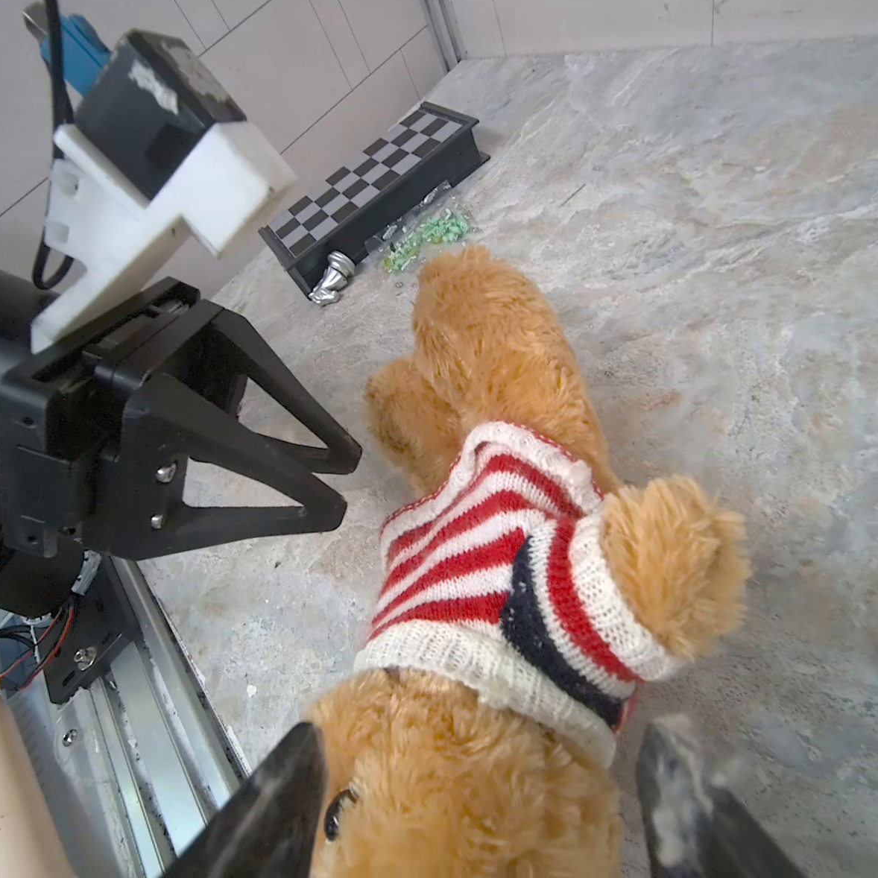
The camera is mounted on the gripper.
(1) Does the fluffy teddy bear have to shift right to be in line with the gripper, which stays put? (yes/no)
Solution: No.
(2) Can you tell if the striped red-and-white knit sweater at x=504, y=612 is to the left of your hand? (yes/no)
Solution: No.
